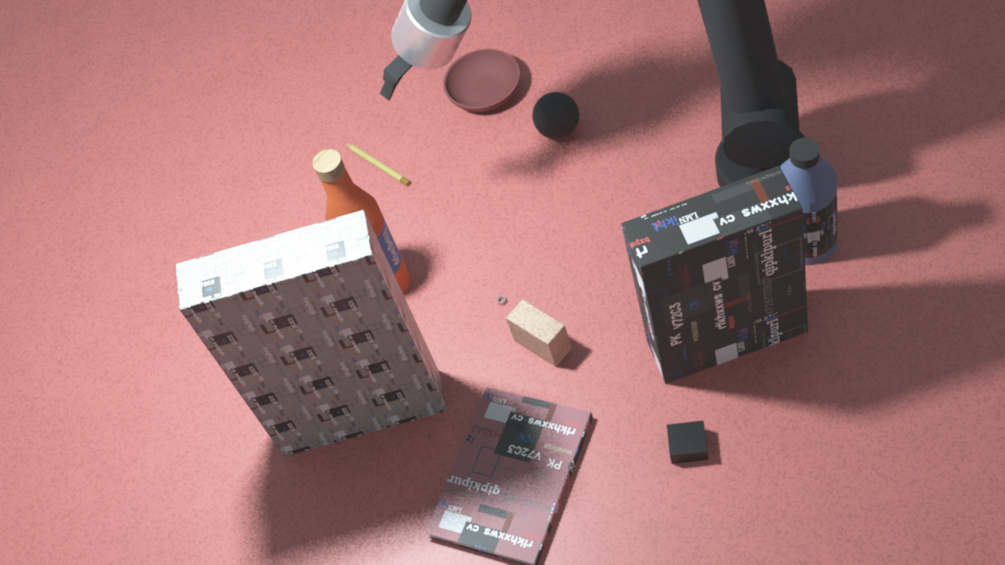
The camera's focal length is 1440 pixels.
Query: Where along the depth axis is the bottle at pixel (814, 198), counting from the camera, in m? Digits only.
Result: 1.49
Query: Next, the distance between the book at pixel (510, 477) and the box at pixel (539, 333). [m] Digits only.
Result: 0.16
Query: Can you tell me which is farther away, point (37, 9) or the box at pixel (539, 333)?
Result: point (37, 9)
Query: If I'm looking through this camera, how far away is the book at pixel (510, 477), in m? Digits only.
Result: 1.50
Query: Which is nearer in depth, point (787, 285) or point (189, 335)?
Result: point (787, 285)
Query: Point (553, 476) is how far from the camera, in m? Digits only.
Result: 1.49
